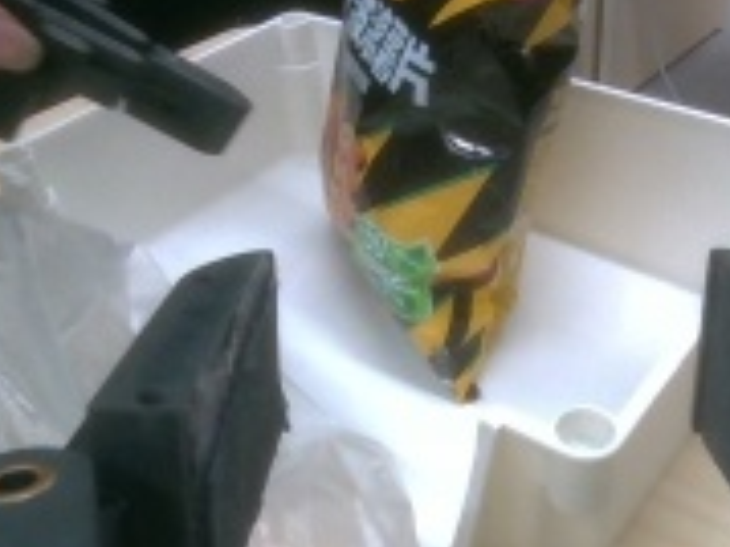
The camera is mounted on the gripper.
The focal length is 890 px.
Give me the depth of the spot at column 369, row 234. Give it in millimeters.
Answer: Close to 351 millimeters.
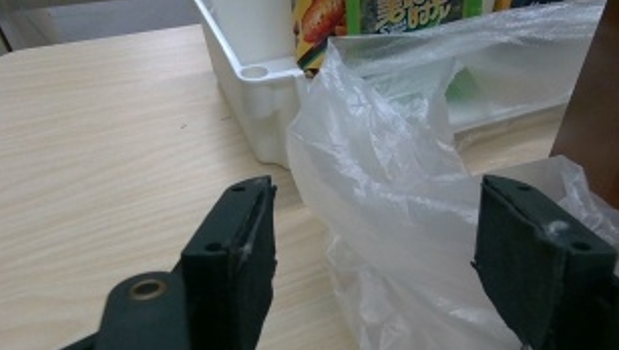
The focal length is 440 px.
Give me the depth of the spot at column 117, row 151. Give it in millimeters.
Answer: Close to 326 millimeters.
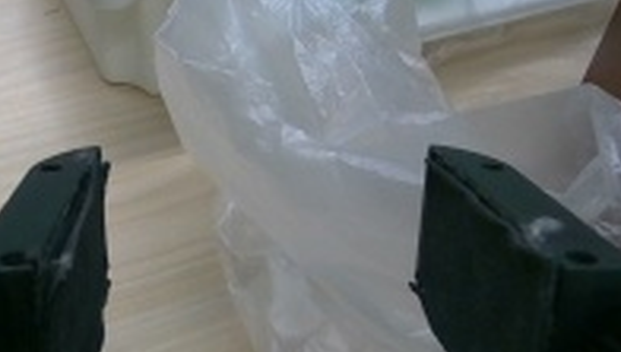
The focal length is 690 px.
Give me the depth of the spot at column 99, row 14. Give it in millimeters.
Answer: Close to 252 millimeters.
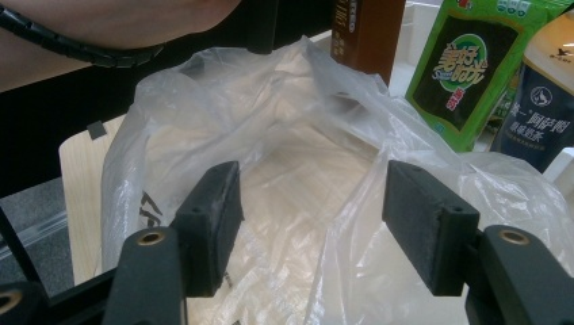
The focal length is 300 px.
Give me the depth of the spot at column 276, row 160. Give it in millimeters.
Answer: Close to 314 millimeters.
